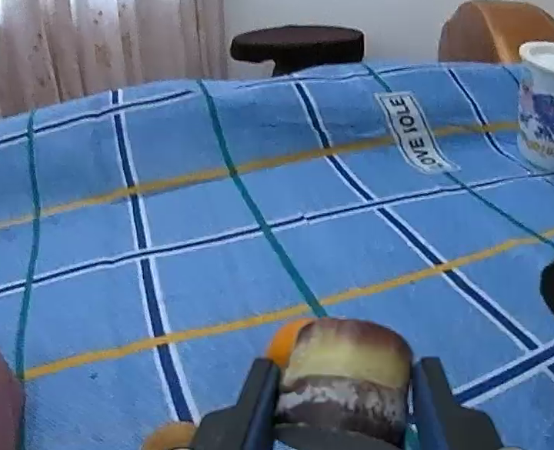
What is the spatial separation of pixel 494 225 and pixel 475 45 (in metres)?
1.295

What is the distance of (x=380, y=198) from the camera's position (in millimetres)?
319

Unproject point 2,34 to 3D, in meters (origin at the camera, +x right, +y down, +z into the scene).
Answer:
(-0.810, -0.551, 1.114)

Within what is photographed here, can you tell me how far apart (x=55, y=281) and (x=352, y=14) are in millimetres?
2385

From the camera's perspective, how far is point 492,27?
1199 millimetres

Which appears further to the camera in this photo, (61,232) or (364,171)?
(364,171)

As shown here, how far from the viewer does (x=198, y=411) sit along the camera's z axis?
0.589 ft

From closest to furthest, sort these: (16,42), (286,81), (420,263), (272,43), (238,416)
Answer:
(238,416) → (420,263) → (286,81) → (16,42) → (272,43)

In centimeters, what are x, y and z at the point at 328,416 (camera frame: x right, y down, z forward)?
(1.1, 4.2, 9.7)

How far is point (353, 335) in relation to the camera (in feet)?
0.362

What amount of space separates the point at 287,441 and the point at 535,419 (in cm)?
11.4

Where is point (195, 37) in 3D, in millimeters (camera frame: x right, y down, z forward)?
(-416, -902, 2129)

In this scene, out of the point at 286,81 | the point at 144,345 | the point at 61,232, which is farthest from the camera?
the point at 286,81

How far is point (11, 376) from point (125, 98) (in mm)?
257

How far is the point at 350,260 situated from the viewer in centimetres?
26.1

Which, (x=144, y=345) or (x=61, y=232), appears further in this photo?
(x=61, y=232)

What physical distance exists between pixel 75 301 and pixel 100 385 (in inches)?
2.68

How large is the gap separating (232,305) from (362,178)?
0.160 m

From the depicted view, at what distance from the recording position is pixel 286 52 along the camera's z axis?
1905 millimetres

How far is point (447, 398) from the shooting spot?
9.3cm

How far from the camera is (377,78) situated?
40.4 cm

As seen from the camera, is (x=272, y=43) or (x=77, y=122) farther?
(x=272, y=43)

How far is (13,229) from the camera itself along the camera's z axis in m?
0.315
